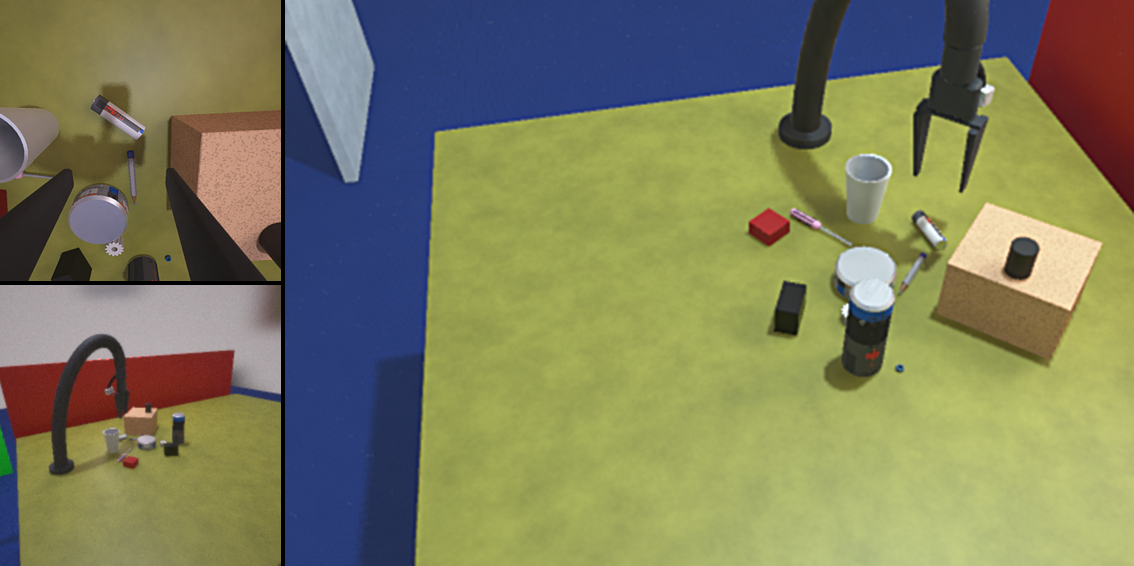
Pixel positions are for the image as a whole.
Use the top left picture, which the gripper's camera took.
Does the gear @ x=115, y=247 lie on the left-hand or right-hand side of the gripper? Left, no doubt.
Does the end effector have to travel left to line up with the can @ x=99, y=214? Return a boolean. True
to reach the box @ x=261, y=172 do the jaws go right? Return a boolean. True
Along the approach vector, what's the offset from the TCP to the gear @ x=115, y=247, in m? Approx. 0.097 meters.
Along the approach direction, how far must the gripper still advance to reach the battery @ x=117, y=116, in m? Estimated 0.101 meters.
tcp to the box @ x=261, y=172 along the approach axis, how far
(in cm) Around 2.5 centimeters to go.
